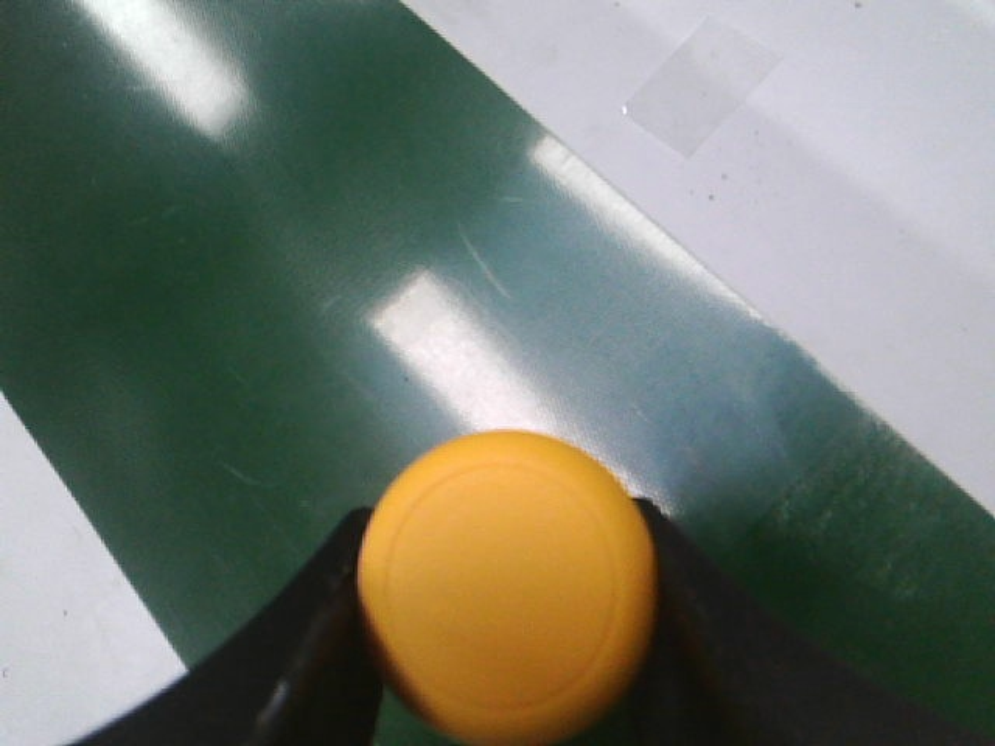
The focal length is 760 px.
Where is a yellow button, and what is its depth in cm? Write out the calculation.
Position in the image: (509, 568)
Edge pixels: (359, 589), (655, 589)
Span in pixels = 655 - 359 = 296 px
Physical span ≈ 3.5 cm
Depth = focal length × physical span / span in pixels = 760 × 3.5 / 296 = 9.0 cm
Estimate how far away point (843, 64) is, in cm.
26.1
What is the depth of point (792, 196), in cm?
25.2
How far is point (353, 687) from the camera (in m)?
0.091
